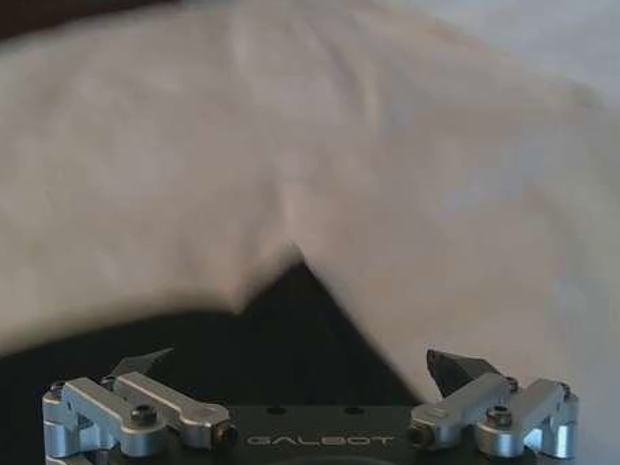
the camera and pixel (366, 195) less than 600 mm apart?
Yes.
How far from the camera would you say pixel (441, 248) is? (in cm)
32.7 cm.
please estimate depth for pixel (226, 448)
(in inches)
4.8 in.
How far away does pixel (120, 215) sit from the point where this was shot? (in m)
0.460 m.
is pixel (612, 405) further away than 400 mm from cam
No.
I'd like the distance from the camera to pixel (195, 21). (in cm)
121.0 cm.
